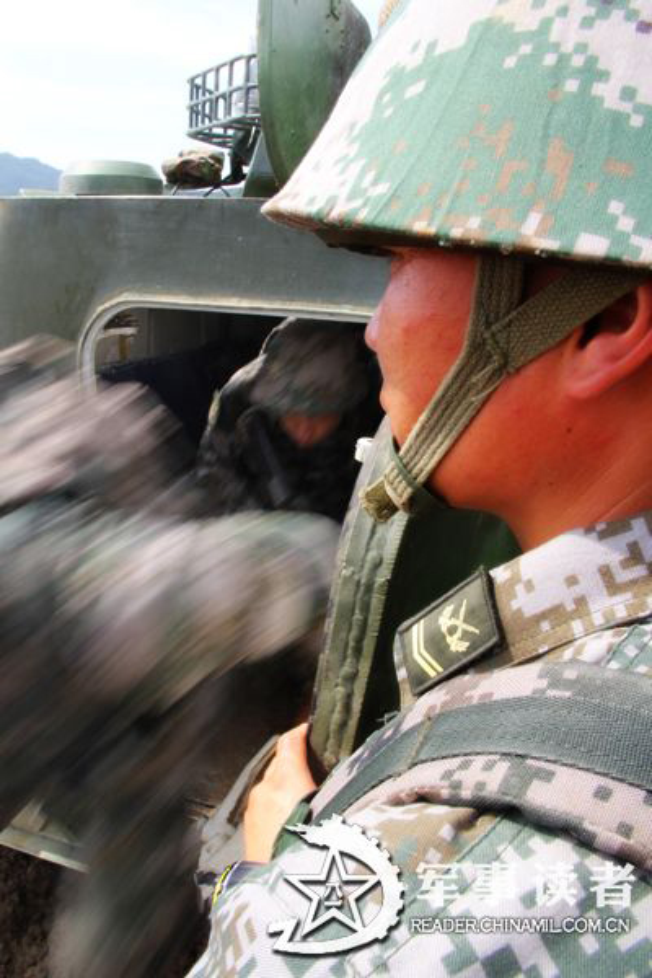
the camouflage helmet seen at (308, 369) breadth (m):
0.25
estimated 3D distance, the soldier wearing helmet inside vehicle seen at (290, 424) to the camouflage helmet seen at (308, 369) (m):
0.13
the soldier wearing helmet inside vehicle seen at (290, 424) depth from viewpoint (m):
3.18
